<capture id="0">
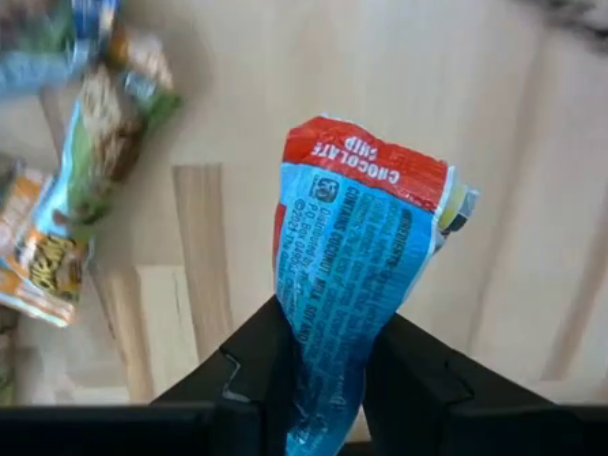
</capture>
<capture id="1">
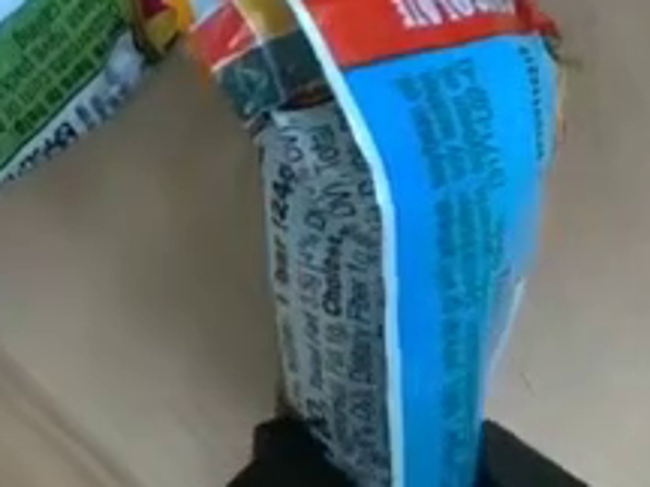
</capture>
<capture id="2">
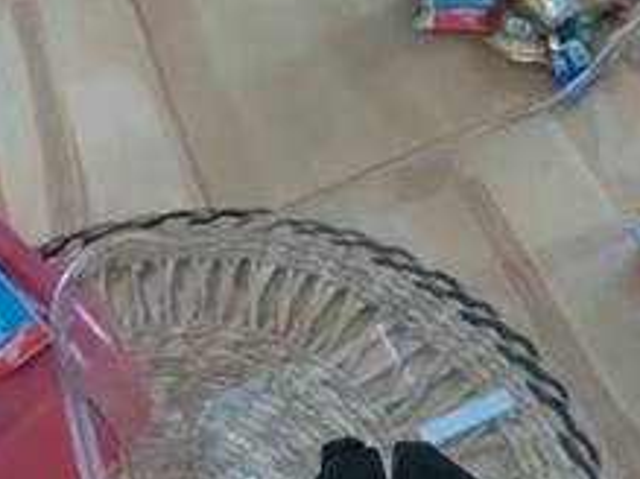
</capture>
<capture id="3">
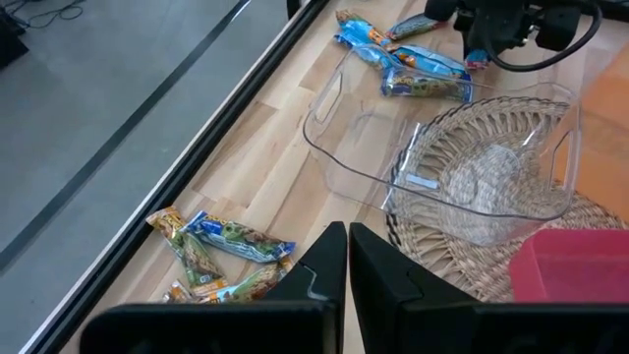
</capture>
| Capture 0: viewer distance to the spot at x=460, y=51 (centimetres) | 19 |
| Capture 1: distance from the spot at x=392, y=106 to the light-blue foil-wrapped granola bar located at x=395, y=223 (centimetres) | 1 |
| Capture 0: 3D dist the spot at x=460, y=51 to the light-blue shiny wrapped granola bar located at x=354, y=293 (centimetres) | 15 |
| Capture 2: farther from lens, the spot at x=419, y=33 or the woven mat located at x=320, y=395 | spot at x=419, y=33 |
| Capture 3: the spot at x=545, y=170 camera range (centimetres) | 40 |
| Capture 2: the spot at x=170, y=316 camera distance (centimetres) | 43 |
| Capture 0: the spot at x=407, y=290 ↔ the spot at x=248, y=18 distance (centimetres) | 14 |
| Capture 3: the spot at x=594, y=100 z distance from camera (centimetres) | 43 |
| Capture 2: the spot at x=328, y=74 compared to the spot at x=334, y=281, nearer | spot at x=334, y=281 |
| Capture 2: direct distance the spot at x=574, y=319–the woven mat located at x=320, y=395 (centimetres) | 11 |
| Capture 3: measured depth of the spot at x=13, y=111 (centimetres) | 175 |
